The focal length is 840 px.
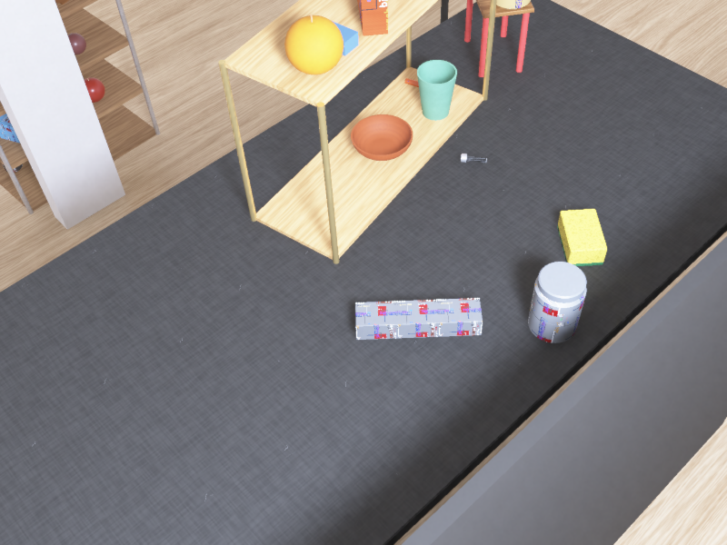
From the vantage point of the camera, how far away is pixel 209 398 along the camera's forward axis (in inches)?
47.92

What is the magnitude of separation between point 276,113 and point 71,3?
808 millimetres

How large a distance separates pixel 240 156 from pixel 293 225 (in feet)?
0.52

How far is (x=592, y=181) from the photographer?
4.804 feet

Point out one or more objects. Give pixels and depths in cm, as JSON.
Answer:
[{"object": "sponge", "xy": [582, 237], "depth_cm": 133.1}, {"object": "box", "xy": [418, 319], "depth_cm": 124.8}]

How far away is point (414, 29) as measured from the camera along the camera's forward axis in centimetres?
334.2

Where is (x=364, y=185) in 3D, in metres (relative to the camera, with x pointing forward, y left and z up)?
(1.469, -0.002, 0.151)

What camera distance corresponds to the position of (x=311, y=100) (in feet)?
3.69

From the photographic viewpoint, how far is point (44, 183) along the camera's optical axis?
2.59m

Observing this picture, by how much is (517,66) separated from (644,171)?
0.34 m

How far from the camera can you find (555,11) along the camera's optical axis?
5.861 ft

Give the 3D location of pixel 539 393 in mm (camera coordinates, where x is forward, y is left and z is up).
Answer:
(1201, -250, -173)

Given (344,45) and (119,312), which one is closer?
(344,45)

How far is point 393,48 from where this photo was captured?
3.27 meters

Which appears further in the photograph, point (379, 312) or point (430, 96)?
point (430, 96)

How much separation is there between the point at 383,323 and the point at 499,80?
2.132ft

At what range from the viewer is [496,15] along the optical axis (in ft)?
5.06

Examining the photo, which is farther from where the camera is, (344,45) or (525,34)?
(525,34)
